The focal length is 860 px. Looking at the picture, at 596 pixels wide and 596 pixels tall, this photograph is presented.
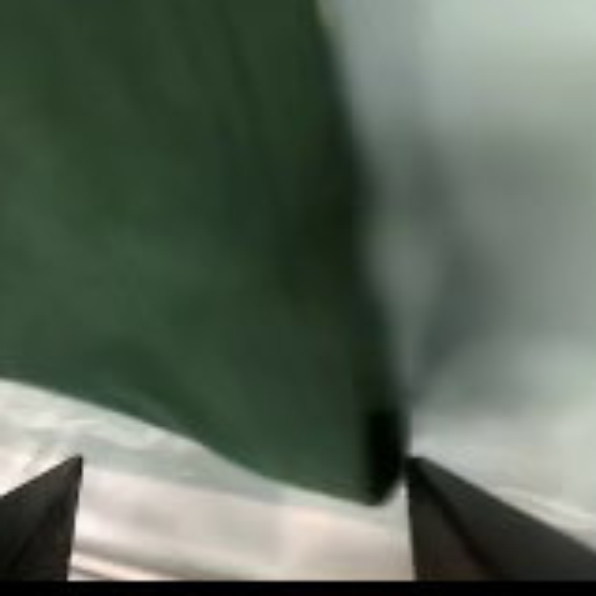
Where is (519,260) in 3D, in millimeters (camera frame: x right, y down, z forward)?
(36, -6, 144)

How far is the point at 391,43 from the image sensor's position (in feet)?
0.404

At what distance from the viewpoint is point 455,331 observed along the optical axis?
6.38 inches

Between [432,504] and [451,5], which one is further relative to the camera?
[432,504]

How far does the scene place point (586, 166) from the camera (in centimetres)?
12.6

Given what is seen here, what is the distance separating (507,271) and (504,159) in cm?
2.3

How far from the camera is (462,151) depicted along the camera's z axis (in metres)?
0.132

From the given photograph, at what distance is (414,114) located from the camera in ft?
0.427

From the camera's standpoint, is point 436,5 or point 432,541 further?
point 432,541

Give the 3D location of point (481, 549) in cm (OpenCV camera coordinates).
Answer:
(3.2, 4.4, 15.3)

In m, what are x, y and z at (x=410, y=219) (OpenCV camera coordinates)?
(0.019, -0.013, 0.146)

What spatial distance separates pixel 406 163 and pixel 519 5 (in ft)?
0.104

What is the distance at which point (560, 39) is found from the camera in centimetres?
11.4

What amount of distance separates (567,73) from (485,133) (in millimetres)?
15

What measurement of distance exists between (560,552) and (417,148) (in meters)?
0.070

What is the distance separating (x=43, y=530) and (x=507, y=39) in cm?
11.8

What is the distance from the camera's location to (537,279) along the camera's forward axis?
0.145 metres

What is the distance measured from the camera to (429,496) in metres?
0.178

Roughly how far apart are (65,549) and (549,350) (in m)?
0.106

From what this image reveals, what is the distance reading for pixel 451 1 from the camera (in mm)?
115

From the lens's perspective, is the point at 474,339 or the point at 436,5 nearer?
the point at 436,5
